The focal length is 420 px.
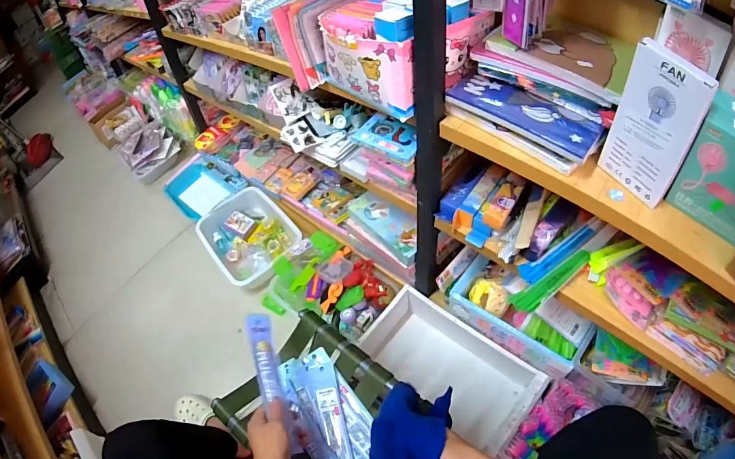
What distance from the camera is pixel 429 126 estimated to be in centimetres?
56.6

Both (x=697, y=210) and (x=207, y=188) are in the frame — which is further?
(x=207, y=188)

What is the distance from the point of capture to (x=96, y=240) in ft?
4.292

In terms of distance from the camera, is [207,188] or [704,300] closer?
[704,300]

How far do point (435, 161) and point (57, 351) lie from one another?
119.9cm

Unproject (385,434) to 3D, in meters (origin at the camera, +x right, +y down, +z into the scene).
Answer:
(0.022, 0.236, 0.444)

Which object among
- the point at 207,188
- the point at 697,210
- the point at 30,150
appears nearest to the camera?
the point at 697,210

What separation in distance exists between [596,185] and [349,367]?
45.3cm

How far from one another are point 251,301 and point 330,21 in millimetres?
774

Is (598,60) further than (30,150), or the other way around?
(30,150)

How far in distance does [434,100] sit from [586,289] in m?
0.382

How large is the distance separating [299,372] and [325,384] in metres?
0.049

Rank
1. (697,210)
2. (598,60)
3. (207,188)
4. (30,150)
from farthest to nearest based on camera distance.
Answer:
(30,150) → (207,188) → (598,60) → (697,210)

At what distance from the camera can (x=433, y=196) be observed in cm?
69.5

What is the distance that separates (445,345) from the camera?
96.8 cm

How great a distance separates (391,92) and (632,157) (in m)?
0.325

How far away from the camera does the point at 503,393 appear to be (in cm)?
88.5

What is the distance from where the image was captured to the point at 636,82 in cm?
37.8

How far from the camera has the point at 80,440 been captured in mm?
726

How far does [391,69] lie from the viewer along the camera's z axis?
20.19 inches

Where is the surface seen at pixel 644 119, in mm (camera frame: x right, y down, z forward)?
(314, -129, 389)

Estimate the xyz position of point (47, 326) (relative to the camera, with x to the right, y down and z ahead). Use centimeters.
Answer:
(-105.8, 30.6, 105.8)

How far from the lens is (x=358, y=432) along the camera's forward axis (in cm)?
57.9
